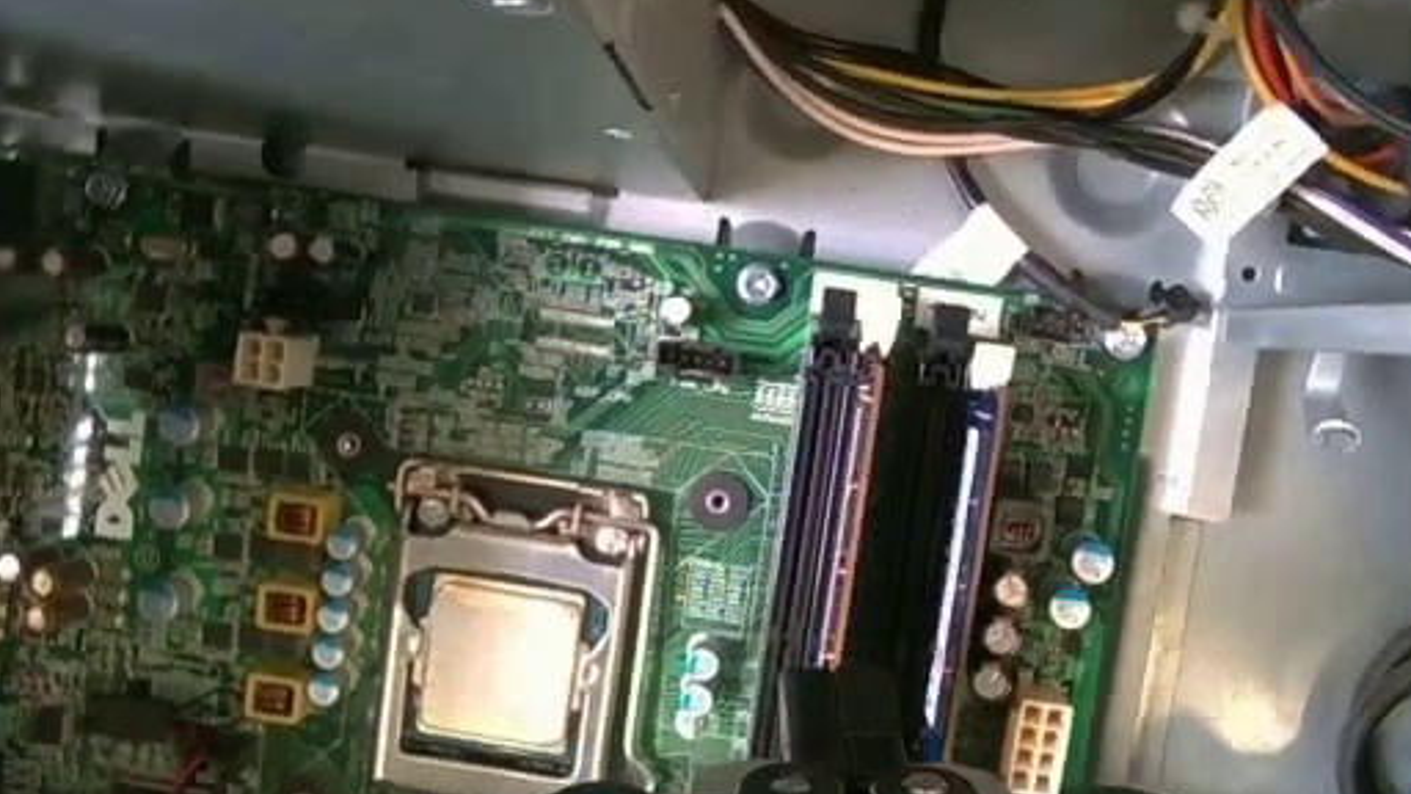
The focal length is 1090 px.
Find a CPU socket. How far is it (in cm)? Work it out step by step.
Pixel: (522, 591)
Endpoints: (393, 624), (633, 658)
Size in the image = √((633 - 393)² + (658 - 624)²) = 242 px
True size ≈ 4.8 cm
Distance from the camera = focal length × true size / size in the image = 1090 × 4.8 / 242 = 21.6 cm
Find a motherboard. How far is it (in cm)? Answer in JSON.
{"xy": [456, 514], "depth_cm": 21.7}
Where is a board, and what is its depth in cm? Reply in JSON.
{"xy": [486, 337], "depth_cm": 21.8}
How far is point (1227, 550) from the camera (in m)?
0.232
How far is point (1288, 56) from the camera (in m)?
0.176
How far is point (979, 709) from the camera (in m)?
0.210
